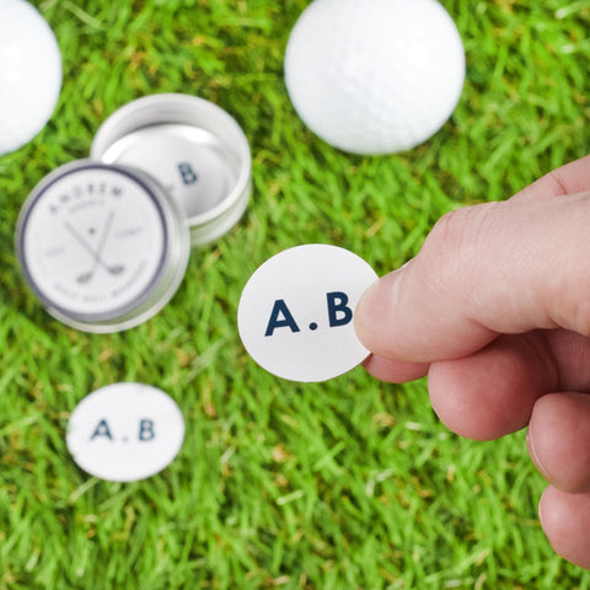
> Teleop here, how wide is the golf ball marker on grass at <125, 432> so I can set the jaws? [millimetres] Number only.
29
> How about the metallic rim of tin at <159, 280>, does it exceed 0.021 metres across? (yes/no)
yes
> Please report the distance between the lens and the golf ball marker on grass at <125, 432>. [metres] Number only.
0.266
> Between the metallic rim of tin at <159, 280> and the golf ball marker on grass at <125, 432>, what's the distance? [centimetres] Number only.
4.4
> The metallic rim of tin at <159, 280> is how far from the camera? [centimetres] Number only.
24.5
